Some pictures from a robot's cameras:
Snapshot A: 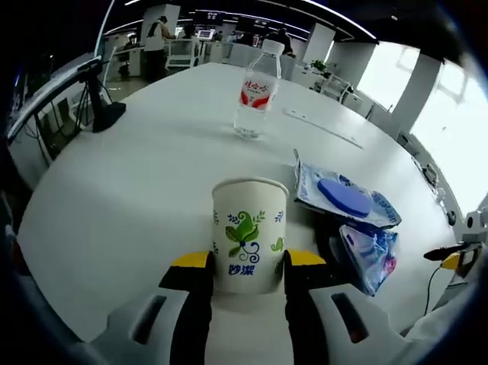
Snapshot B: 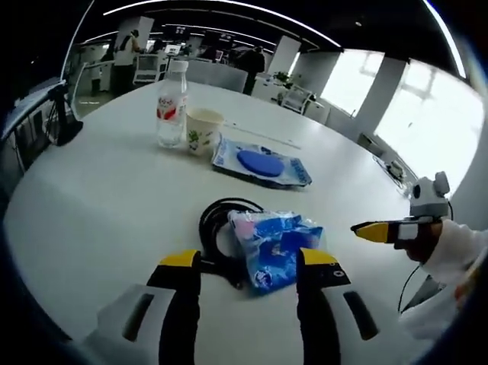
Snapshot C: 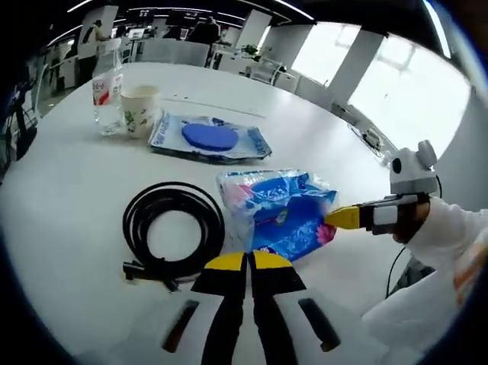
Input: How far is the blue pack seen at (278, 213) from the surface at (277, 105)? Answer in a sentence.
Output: It comes to 23.0 inches.
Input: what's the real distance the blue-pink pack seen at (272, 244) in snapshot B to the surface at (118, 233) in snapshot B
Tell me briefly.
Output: Around 7.6 inches.
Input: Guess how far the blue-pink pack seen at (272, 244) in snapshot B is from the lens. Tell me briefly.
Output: 6.7 inches or so.
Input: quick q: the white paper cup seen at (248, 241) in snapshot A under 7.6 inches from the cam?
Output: yes
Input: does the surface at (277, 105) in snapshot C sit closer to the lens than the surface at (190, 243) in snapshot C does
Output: no
